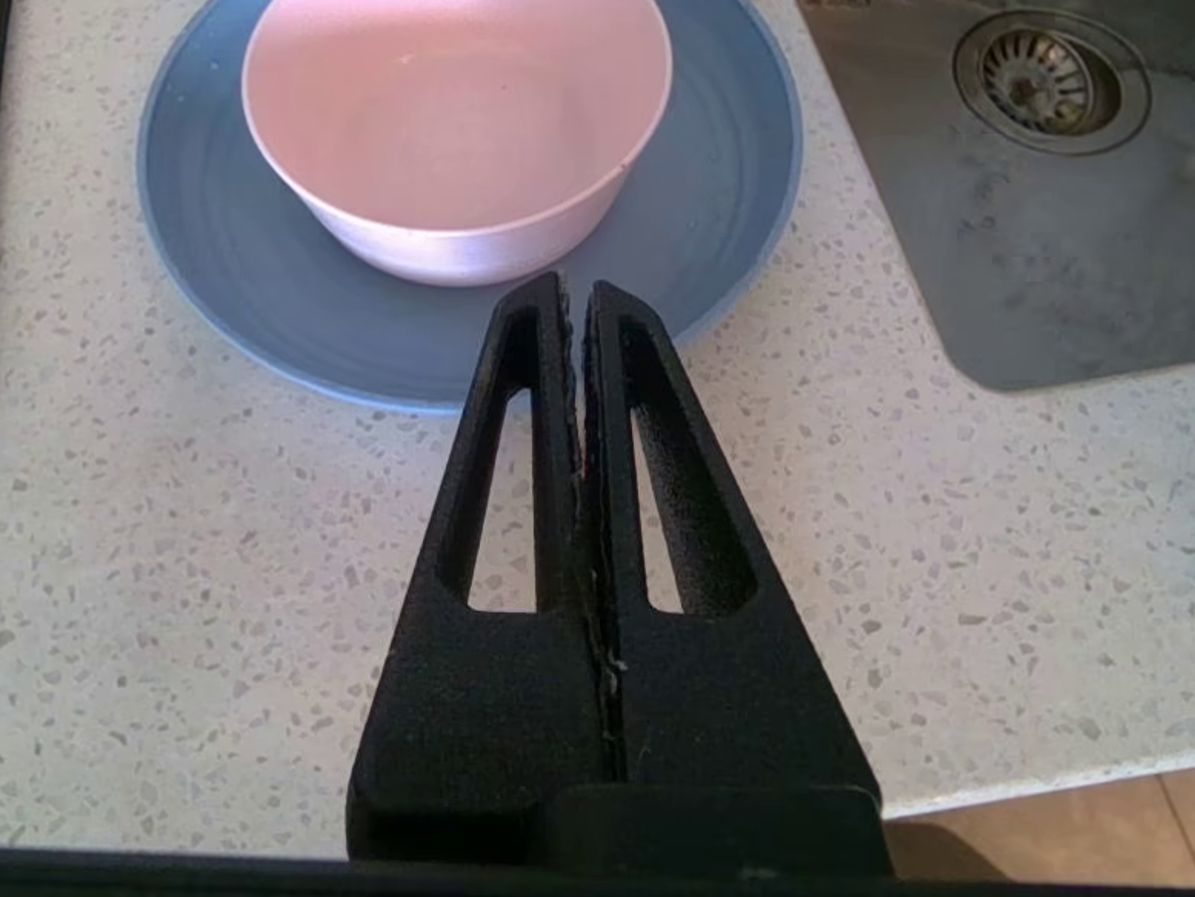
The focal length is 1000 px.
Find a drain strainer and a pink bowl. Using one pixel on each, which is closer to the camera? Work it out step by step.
Drain strainer: at (1049, 71), depth ≈ 59.3 cm
Pink bowl: at (454, 83), depth ≈ 30.3 cm
Depths: 30.3 < 59.3
Answer: pink bowl
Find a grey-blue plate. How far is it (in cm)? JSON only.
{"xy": [372, 337], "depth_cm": 26.5}
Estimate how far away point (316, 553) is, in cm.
27.8
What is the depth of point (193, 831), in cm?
24.4
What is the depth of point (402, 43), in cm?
30.6
